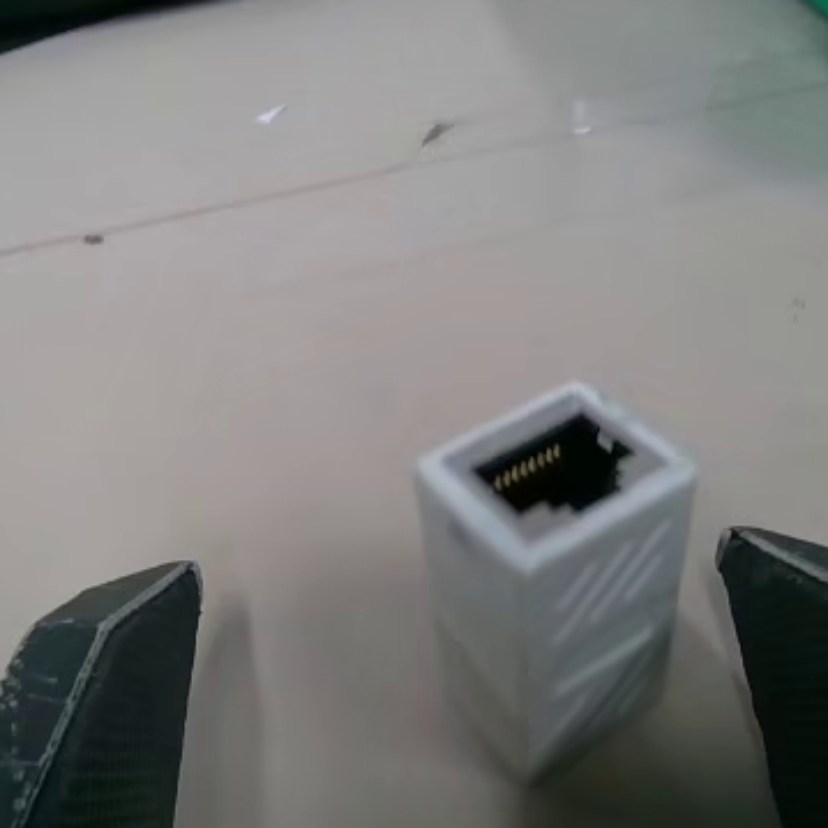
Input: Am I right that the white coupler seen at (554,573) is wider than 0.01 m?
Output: yes
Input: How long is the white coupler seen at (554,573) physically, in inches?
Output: 1.4
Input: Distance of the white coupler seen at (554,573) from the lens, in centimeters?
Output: 7.7
